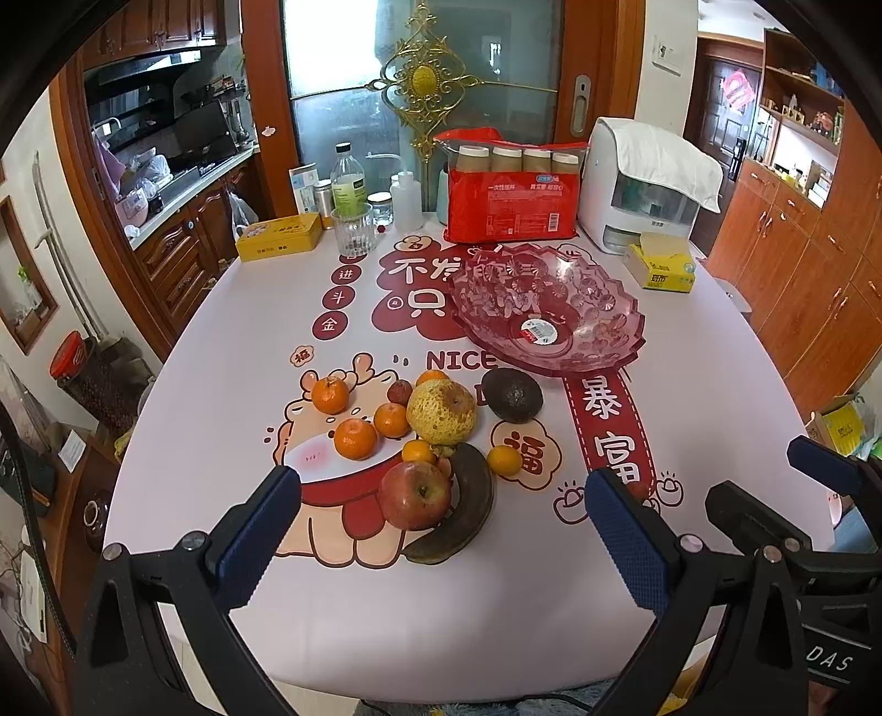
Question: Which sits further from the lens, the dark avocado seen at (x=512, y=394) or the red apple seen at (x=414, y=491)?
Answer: The dark avocado.

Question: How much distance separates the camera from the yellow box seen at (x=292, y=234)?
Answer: About 61.1 cm.

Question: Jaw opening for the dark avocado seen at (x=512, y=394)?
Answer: About 7.3 cm.

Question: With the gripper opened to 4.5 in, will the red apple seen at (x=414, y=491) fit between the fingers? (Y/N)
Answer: Y.

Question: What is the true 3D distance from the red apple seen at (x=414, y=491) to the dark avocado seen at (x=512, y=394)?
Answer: About 14.9 cm.

